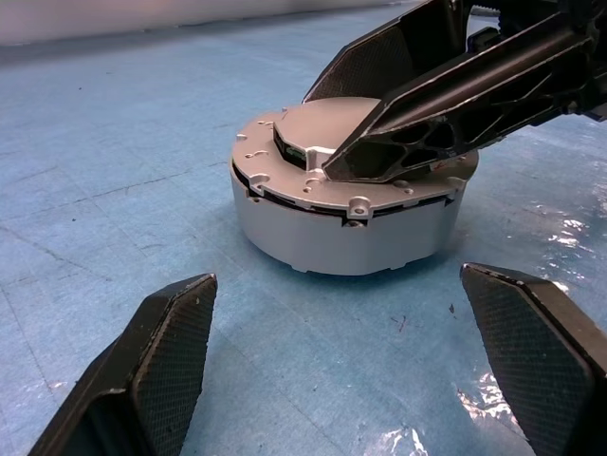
Looking at point [356, 288] and point [20, 397], the camera sits closer to point [20, 397].
The motor housing at [340, 238] appears at a camera distance of 11.9 cm.
The distance from the camera to point [381, 210] is 11.5 cm.
Point [240, 333] is at a depth of 12.1 cm.
Taking point [486, 436] as the reference, point [66, 178] is farther away by 10.1 cm.
The depth of point [72, 368] is 10.9 cm.
